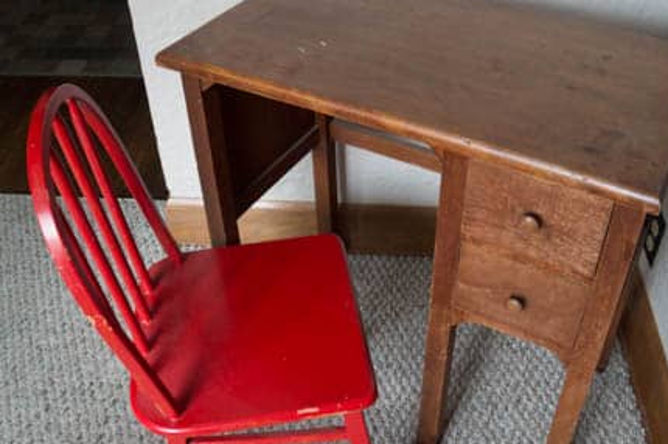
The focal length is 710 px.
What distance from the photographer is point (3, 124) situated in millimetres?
2219

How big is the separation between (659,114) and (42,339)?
125 cm

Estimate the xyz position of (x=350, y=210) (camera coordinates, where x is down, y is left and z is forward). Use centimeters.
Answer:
(-3, -4, 163)

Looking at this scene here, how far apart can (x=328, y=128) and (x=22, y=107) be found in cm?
130

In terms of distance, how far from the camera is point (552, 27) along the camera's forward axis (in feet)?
3.56

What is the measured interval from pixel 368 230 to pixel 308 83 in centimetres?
74

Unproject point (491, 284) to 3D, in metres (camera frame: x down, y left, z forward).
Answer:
(0.09, -0.22, 0.97)

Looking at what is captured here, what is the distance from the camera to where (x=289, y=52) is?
1.03m

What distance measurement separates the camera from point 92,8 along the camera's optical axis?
9.45ft

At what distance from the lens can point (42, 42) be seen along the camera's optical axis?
266cm

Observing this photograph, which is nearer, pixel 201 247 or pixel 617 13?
pixel 617 13

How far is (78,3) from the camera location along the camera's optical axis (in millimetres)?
2918

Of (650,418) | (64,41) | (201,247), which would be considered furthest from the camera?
(64,41)

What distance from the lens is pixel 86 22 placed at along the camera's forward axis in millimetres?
2782

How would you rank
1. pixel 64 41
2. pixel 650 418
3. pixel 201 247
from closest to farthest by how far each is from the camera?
pixel 650 418 → pixel 201 247 → pixel 64 41

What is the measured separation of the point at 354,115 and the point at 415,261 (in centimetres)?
80

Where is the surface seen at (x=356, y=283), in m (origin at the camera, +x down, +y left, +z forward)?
(0.14, -0.05, 1.61)

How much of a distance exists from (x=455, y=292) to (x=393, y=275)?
61 cm

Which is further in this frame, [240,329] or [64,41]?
[64,41]

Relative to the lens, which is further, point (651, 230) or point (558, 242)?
point (651, 230)

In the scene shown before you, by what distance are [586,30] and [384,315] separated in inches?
28.7

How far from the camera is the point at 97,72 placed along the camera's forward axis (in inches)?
96.7

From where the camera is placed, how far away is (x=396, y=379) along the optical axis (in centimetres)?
139
